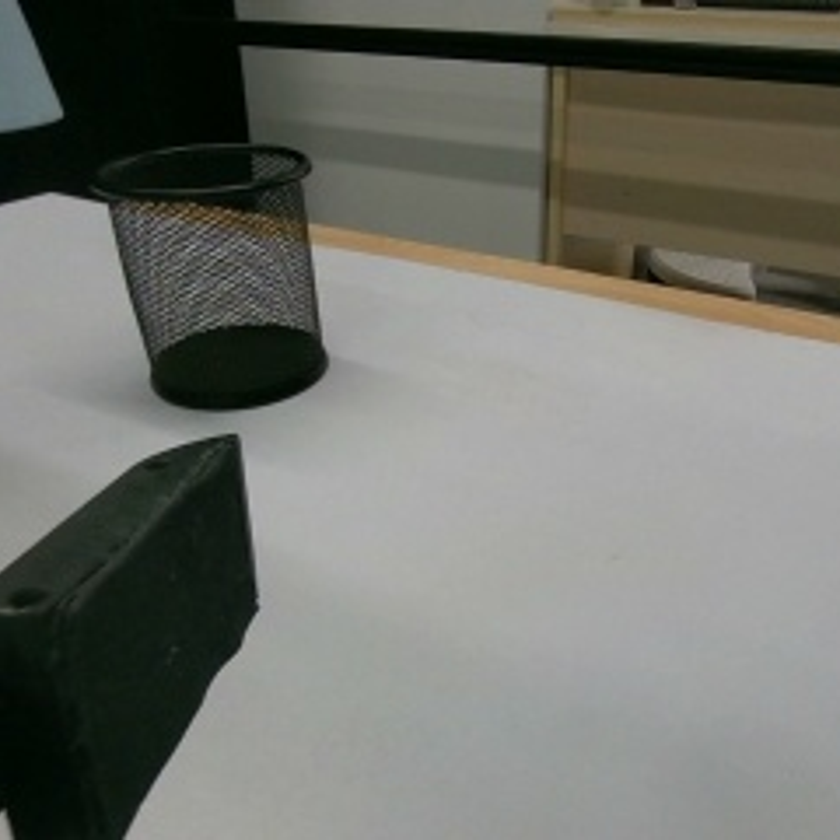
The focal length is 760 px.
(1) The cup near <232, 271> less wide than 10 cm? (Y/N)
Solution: Y.
